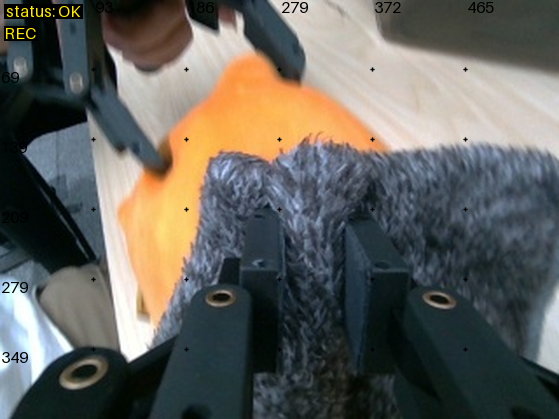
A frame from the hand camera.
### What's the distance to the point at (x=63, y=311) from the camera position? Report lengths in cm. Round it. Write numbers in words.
thirty-three centimetres

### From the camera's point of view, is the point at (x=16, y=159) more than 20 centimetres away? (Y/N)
Y

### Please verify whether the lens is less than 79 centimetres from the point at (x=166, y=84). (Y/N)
Y

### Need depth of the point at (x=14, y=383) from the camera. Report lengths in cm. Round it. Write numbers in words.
twenty-six centimetres

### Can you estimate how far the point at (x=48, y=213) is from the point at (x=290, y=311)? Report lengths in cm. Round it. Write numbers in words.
forty-six centimetres

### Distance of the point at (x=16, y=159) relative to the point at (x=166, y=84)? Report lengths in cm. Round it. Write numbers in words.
eighteen centimetres

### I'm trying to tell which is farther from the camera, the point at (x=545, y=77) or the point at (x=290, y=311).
the point at (x=545, y=77)

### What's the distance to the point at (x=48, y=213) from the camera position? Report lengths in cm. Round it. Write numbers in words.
forty-five centimetres

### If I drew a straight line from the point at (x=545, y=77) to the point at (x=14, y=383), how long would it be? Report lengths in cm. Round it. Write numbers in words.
forty-one centimetres

